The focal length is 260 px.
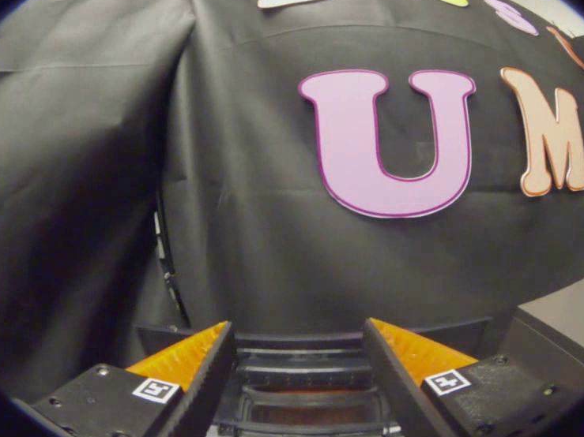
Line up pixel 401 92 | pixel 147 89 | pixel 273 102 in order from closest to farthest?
pixel 147 89
pixel 401 92
pixel 273 102

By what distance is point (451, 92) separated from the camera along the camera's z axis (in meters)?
0.331

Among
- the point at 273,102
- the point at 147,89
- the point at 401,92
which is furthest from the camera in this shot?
the point at 273,102

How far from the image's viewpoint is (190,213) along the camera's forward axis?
361mm

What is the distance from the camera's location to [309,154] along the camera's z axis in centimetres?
42.2

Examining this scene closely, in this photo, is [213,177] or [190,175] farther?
[213,177]

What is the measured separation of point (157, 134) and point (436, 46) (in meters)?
0.527

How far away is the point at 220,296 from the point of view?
0.390m

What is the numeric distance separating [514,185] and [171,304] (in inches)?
26.26

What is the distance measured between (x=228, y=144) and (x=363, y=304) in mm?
407

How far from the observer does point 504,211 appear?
363mm

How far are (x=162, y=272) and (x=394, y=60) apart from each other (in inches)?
22.96

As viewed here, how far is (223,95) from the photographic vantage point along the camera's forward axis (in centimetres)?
41.6

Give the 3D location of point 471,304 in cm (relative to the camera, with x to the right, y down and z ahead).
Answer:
(35.7, 19.8, 40.0)

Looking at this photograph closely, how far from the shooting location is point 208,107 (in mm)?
400

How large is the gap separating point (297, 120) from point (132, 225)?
1.082 feet

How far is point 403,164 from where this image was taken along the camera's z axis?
0.391 m

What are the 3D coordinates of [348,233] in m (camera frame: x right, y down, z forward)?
(0.094, 0.028, 0.426)

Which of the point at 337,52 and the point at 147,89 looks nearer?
the point at 147,89

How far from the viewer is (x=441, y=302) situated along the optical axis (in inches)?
16.20

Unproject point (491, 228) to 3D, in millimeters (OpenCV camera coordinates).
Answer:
(368, 21, 374)

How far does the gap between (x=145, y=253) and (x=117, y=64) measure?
1.134 ft

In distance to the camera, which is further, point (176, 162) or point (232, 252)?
point (232, 252)
